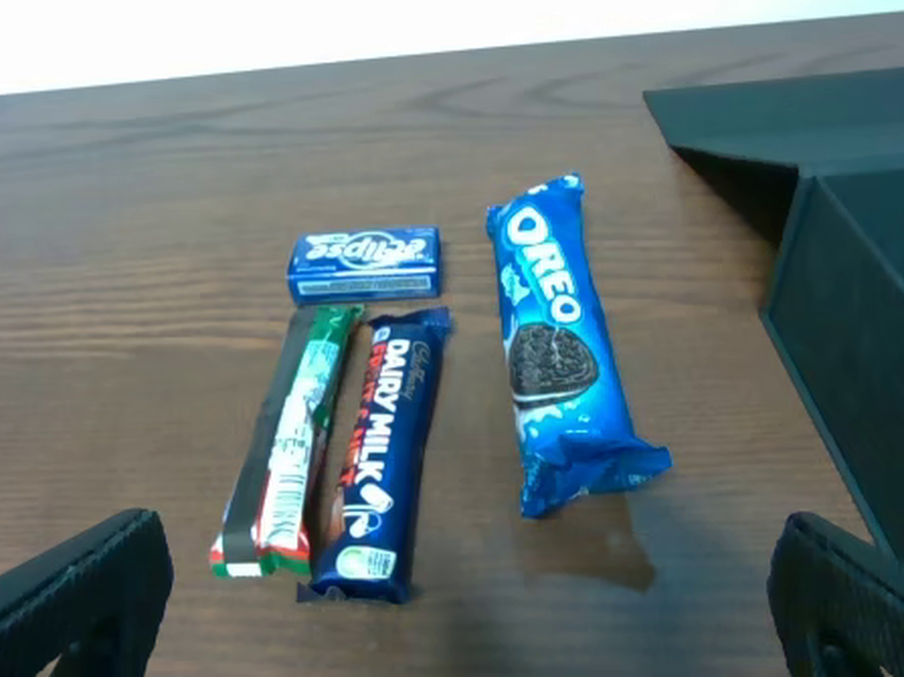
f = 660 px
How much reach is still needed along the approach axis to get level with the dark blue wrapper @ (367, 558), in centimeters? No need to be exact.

9

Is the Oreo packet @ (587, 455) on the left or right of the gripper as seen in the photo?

right

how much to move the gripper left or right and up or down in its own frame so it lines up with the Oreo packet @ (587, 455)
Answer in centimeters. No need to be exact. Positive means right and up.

[4, -7]

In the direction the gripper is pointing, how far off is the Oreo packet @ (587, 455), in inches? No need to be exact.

4

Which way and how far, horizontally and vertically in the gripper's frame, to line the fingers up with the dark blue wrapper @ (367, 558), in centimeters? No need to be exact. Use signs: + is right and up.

[-3, -10]

